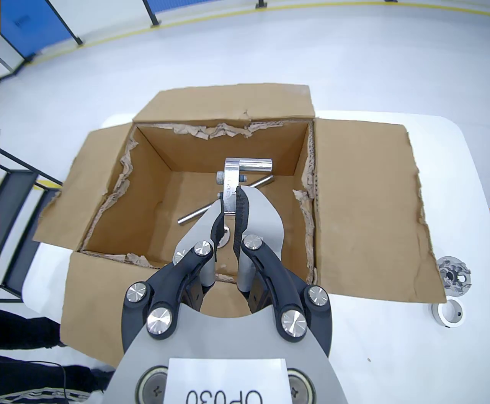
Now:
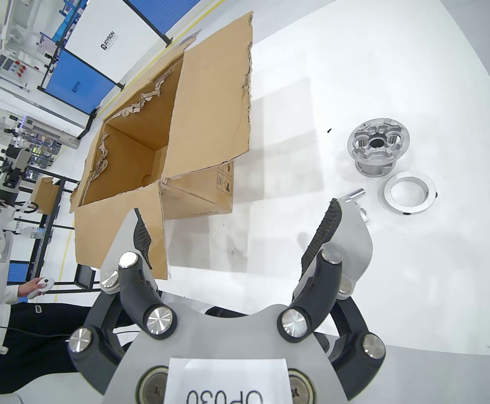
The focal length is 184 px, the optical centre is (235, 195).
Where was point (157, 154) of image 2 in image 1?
[176, 177]
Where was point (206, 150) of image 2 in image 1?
[385, 277]
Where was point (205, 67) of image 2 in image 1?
[358, 162]
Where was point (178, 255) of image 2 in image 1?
hidden
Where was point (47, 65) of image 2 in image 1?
out of view
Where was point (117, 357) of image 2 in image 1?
on the gripper
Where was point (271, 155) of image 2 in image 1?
hidden
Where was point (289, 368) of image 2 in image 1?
on the gripper
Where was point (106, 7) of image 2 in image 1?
out of view
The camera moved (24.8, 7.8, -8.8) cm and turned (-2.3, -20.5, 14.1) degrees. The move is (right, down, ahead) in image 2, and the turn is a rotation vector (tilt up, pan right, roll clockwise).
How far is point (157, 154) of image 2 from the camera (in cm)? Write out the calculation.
In image 1: (176, 177)
Lens distortion: small
With the camera's turn undone = (176, 177) rotated by (2.3, 20.5, -14.1) degrees = (240, 177)
Parallax in x = 240 - 157 = 83 px
Pixels from centre = 240 - 235 = 5 px
Depth = (focal length × move right - pixels from centre × move ahead) / parallax = (184 × 24.8 - 5 × (-8.8)) / 83 = (4563.2 - (-44)) / 83 = 4607.2 / 83 = 55.5 cm
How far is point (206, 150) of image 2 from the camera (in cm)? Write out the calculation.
In image 1: (385, 277)
Lens distortion: too large to triangulate
Estimated depth ≈ 19.4 cm
